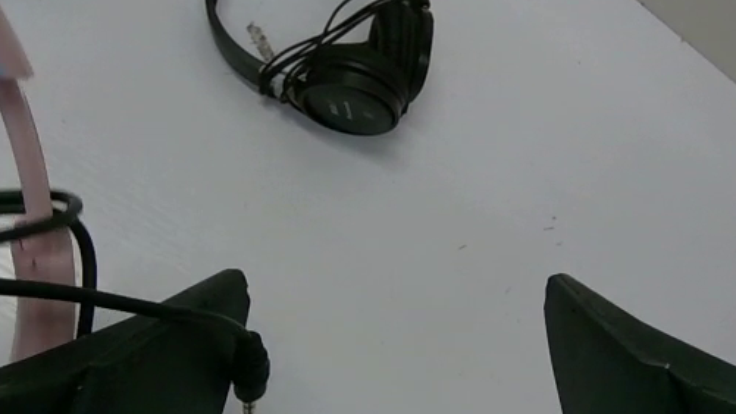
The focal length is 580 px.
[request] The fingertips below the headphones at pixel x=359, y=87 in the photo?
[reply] yes
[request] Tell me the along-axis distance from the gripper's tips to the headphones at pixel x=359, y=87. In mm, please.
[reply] approximately 202 millimeters
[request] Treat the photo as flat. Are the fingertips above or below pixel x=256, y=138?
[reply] below
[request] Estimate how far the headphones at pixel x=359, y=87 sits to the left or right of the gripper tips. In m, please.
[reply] left 0.030 meters
